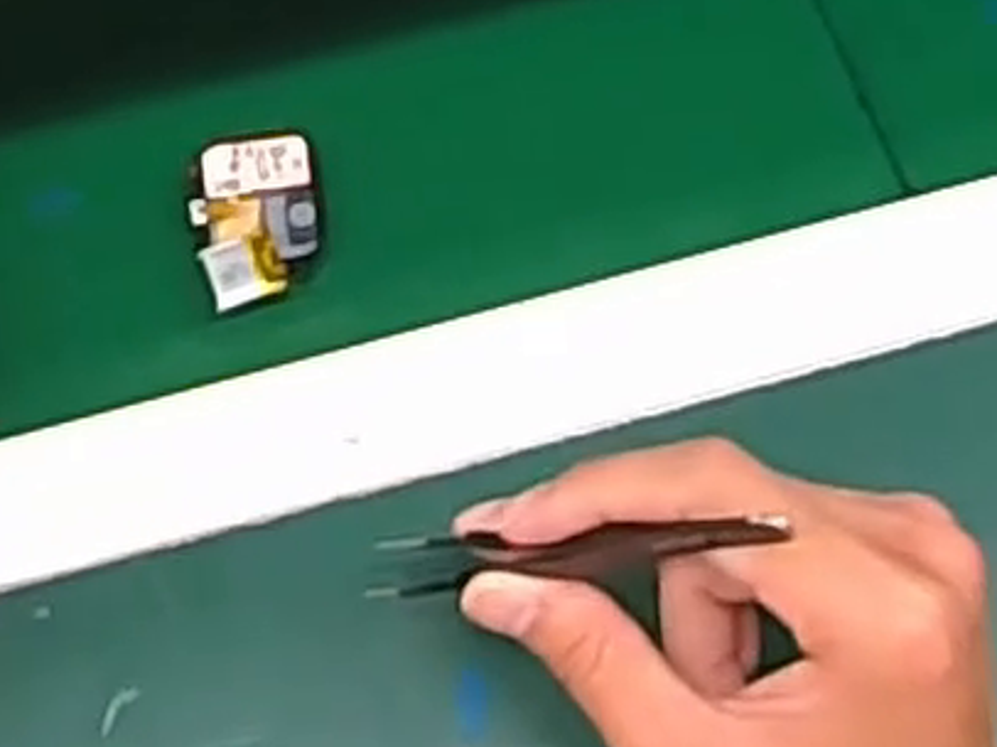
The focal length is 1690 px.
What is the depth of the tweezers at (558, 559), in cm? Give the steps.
Edges: (385, 569), (785, 543)
True span across the view ≈ 8.9 cm
Span in the image = √((785 - 385)² + (569 - 543)²) = 401 px
Depth = focal length · true span / span in the image = 1690 · 8.9 / 401 = 37.5 cm
